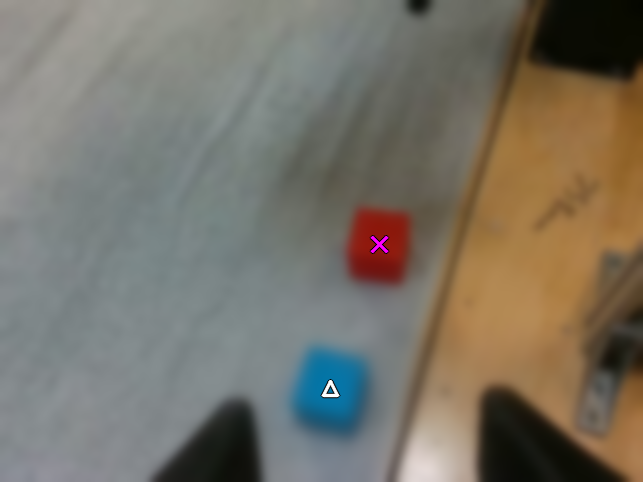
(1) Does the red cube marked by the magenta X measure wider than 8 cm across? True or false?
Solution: false
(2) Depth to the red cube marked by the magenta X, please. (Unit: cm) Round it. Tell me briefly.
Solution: Depth: 43 cm.
